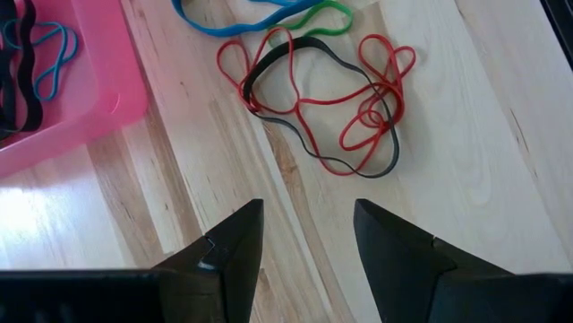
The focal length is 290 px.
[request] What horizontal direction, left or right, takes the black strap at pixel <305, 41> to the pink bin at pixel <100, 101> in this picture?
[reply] left
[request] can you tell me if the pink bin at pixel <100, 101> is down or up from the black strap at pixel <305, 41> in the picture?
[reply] down
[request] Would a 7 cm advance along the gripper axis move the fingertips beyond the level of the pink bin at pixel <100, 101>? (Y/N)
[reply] N
